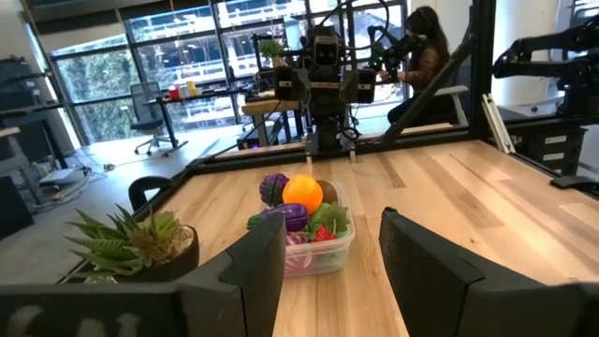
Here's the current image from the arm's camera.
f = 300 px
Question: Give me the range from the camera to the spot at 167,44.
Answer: Depth: 421.6 centimeters.

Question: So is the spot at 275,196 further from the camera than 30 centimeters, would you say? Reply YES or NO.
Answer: YES

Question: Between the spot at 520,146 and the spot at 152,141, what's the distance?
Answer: Somewhere around 459.0 centimeters.

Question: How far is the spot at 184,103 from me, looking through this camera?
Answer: I'd estimate 432.4 centimeters.

